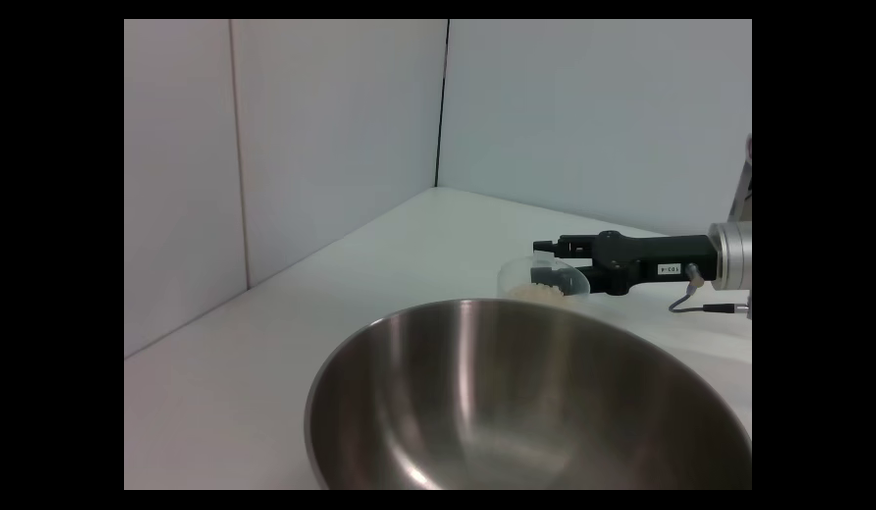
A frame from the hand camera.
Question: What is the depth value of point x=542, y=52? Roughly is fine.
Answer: The range from the camera to point x=542, y=52 is 773 mm.

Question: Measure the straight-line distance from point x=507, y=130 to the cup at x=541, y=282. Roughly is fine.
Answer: The Euclidean distance from point x=507, y=130 to the cup at x=541, y=282 measures 375 mm.

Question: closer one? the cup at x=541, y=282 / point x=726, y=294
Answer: Of the cup at x=541, y=282 and point x=726, y=294, nearest the camera position is the cup at x=541, y=282.

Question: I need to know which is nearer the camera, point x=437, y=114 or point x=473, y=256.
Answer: Between point x=437, y=114 and point x=473, y=256, the one more in the foreground is point x=473, y=256.

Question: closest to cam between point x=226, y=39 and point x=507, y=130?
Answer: Measured from the camera, the closer of point x=226, y=39 and point x=507, y=130 is point x=226, y=39.

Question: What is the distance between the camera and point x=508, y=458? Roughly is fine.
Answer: Measured from the camera, point x=508, y=458 is 389 mm away.

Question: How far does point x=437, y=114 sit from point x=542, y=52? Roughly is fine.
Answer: The segment joining point x=542, y=52 and point x=437, y=114 has a length of 165 mm.

